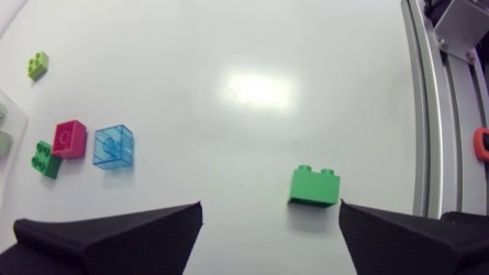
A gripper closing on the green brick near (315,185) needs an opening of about 0.9 inches.
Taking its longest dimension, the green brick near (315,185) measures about 1.2 inches.
